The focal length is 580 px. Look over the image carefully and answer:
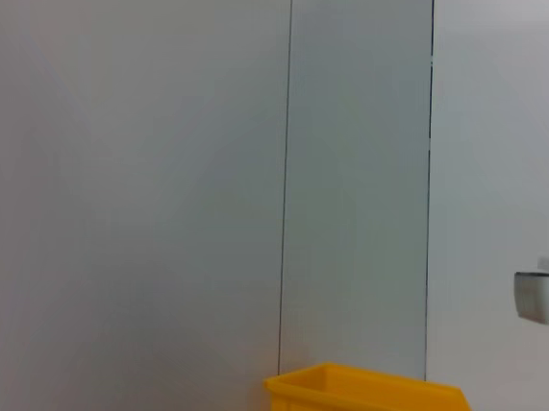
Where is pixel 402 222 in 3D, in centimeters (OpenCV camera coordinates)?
(21.9, 2.9, 100.6)

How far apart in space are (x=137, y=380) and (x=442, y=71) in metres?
0.79

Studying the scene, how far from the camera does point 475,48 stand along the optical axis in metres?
1.05

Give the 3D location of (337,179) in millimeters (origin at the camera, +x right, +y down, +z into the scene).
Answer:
(93, -39, 862)

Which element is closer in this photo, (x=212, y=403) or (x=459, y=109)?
(x=212, y=403)

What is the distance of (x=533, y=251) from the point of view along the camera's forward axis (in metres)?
0.97

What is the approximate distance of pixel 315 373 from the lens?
775 millimetres

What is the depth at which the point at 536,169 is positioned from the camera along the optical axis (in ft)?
3.20

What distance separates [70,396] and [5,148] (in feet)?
0.75

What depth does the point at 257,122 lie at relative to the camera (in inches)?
28.71

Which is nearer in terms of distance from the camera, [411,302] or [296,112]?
[296,112]

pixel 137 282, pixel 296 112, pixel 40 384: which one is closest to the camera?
pixel 40 384

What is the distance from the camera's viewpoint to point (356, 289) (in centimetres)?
89.5

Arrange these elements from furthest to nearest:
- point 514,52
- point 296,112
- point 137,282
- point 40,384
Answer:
1. point 514,52
2. point 296,112
3. point 137,282
4. point 40,384

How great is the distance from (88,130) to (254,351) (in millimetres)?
337

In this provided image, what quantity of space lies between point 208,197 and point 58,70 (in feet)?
0.69

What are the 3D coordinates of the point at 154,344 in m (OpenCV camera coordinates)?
(-0.124, 0.143, 0.605)

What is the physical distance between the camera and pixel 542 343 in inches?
37.47

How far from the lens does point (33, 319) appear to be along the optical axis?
50.9 cm

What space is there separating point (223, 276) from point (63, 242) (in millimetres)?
205

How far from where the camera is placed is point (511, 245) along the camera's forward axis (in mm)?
992

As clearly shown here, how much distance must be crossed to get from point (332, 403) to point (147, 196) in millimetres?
299
